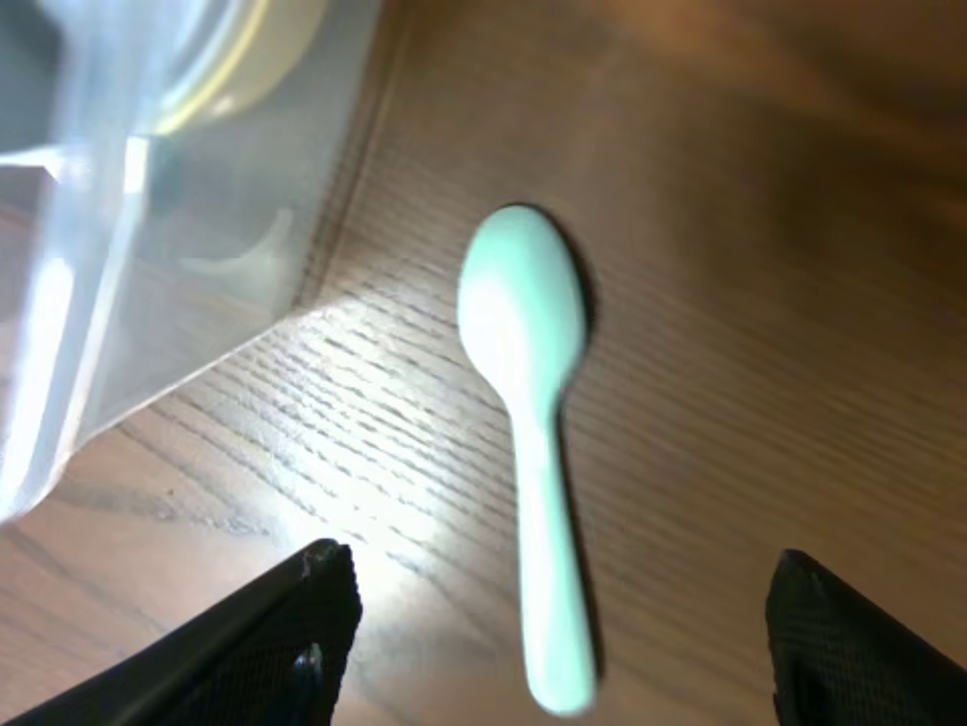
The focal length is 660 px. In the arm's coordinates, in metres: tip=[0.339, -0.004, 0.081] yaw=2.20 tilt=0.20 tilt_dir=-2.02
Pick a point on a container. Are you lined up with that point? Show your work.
Container: at (131, 122)
Going straight down, the gripper lands at: (587, 398)
Error right in the image ≈ -0.129 m
Error up in the image ≈ 0.076 m
Image right, in the arm's axes = (cos(yaw), sin(yaw)) = (cos(2.20), sin(2.20)) = (-0.589, 0.808)
Image up, in the arm's axes = (-sin(yaw), cos(yaw)) = (-0.808, -0.589)
Move = error right * image right + error up * image up = -0.129 * (-0.589, 0.808) + 0.076 * (-0.808, -0.589) = (0.015, -0.149) m
Goal = tip + move = (0.339, -0.004) + (0.015, -0.149) = (0.354, -0.153) m
Length of the move = sqrt(0.015^2 + (-0.149)^2) = 0.150 m
Lined up (within 0.02 m)? 0.150 >= 0.02, so no
